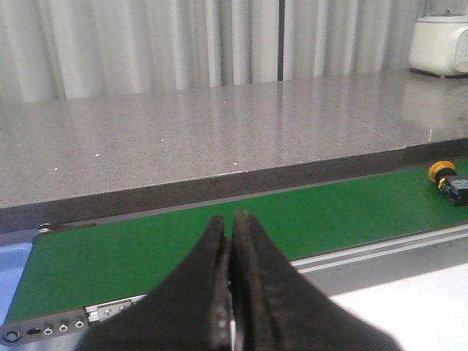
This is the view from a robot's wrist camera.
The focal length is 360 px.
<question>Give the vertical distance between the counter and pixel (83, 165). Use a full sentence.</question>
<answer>Pixel (83, 165) is 0.000 m above the counter.</answer>
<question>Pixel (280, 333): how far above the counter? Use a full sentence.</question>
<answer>Pixel (280, 333) is 0.201 m above the counter.</answer>
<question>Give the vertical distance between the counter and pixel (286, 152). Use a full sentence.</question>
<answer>Measured up from the counter, pixel (286, 152) is at 0.000 m.</answer>
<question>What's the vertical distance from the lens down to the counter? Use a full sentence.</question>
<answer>The lens's height over the counter is 0.251 m.</answer>
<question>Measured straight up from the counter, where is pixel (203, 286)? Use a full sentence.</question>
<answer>Measured up from the counter, pixel (203, 286) is at 0.199 m.</answer>
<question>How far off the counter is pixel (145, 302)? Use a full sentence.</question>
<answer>Pixel (145, 302) is 0.201 m above the counter.</answer>
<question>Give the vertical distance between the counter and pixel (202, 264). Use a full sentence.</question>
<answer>Relative to the counter, the height of pixel (202, 264) is 0.195 m.</answer>
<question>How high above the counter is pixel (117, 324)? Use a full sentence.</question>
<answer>Measured up from the counter, pixel (117, 324) is at 0.203 m.</answer>
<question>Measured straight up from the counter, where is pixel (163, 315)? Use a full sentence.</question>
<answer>Relative to the counter, the height of pixel (163, 315) is 0.202 m.</answer>
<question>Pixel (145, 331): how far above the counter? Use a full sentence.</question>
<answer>Relative to the counter, the height of pixel (145, 331) is 0.204 m.</answer>
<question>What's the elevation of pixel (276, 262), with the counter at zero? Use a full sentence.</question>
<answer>Pixel (276, 262) is 0.194 m above the counter.</answer>
